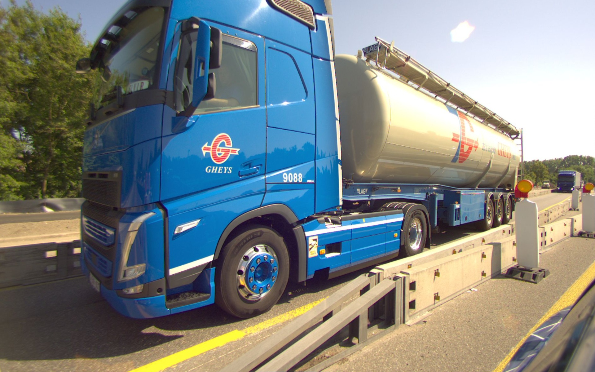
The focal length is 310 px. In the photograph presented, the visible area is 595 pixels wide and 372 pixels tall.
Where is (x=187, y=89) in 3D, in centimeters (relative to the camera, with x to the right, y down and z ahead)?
(-102, -86, 295)

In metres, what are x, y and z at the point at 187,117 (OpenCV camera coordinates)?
(-0.99, -0.58, 2.87)

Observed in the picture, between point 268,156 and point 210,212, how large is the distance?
0.88 meters

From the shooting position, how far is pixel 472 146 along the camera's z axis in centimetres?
820

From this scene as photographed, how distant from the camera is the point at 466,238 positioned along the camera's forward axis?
27.1ft

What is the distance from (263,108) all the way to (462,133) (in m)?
5.91

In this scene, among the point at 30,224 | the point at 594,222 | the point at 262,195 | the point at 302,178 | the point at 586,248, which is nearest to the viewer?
the point at 262,195

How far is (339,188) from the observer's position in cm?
430

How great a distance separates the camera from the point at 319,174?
3.98 meters

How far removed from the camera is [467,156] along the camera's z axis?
803cm

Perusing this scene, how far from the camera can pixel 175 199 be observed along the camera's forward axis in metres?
2.88

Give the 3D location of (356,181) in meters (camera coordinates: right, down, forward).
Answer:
(1.09, -0.01, 5.33)

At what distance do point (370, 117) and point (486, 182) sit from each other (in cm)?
845

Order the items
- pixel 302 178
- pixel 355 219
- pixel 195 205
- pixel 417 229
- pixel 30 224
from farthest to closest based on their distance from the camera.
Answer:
pixel 30 224
pixel 417 229
pixel 355 219
pixel 302 178
pixel 195 205

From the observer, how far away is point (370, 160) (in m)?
5.41

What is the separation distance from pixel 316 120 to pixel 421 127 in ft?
9.98

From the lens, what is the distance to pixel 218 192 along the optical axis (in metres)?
2.99

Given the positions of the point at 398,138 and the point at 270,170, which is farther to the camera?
the point at 398,138

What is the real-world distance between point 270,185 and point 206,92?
114 centimetres

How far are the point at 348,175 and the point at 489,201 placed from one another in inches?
265

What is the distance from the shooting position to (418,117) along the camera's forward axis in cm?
591

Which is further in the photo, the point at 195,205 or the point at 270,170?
the point at 270,170

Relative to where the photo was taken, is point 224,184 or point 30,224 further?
point 30,224
